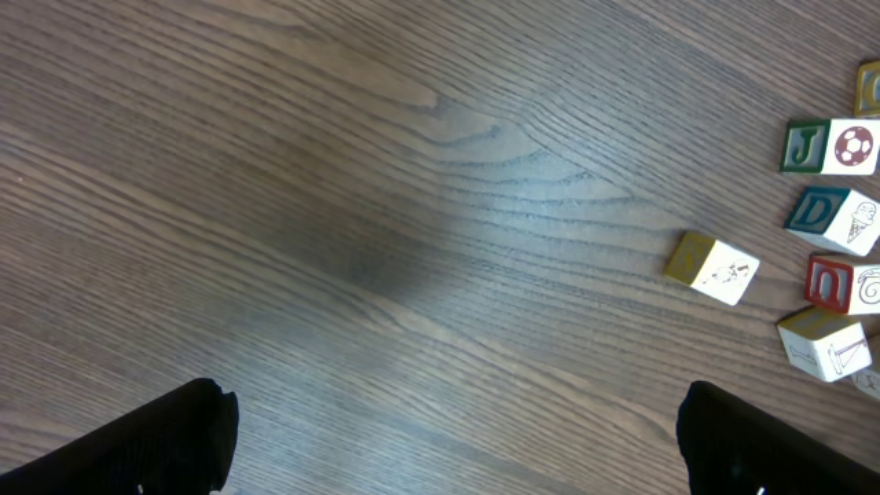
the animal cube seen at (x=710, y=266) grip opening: 0.03 metres.
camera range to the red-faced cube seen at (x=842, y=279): 0.26 metres.
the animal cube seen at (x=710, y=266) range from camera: 0.25 metres.
